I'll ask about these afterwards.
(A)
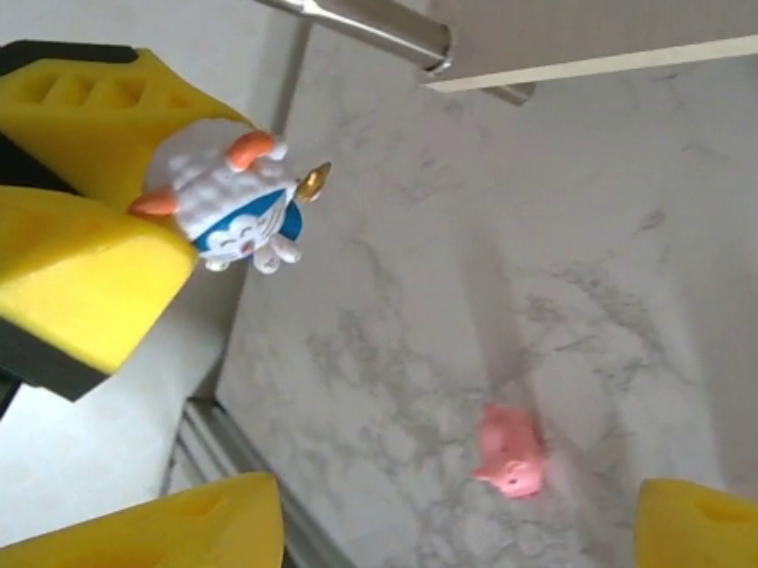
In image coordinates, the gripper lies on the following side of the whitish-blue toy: right.
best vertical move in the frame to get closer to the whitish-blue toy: up
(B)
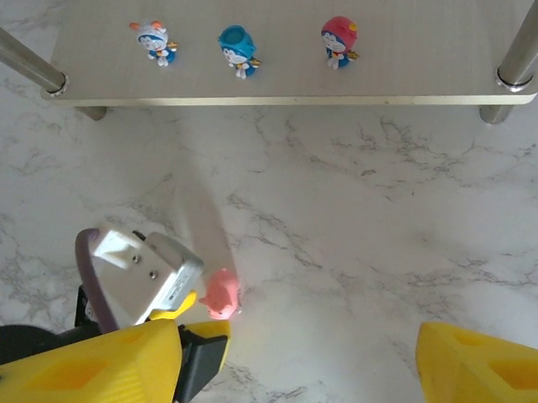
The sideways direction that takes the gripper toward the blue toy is left.
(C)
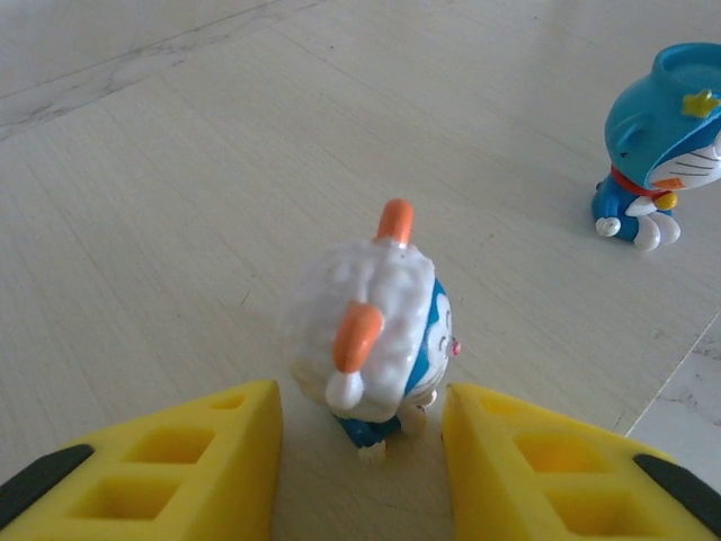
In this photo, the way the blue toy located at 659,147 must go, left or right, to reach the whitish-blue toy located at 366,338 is left.
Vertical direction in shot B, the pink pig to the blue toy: up.
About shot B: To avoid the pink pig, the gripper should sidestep right.
